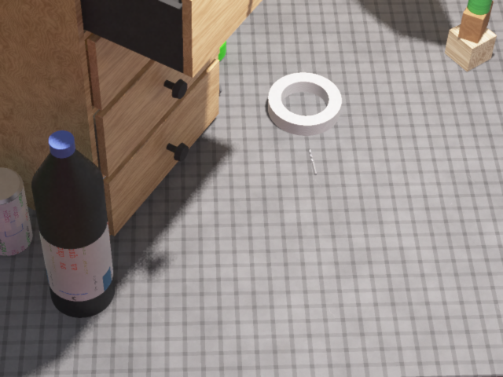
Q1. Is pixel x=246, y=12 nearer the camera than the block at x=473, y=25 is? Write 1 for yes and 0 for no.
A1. 1

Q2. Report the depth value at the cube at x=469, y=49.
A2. around 6.2 ft

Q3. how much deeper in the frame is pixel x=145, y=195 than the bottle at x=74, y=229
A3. around 0.9 ft

